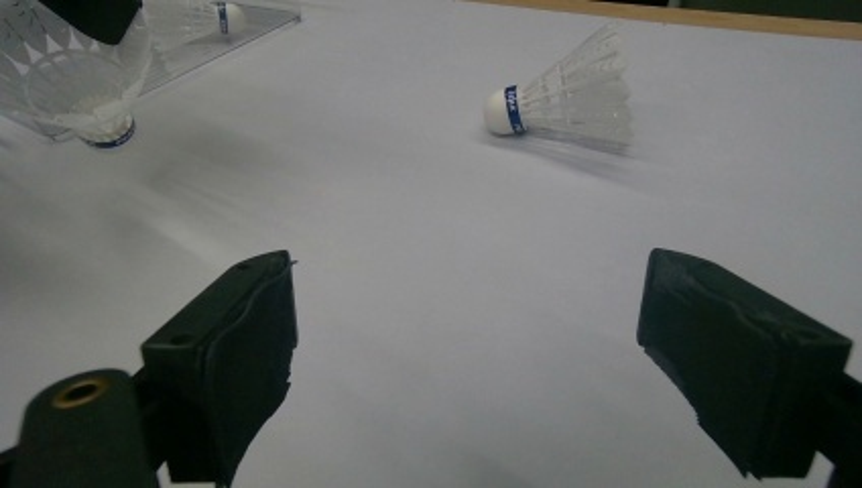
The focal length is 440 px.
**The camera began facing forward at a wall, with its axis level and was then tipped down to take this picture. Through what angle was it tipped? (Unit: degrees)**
~46°

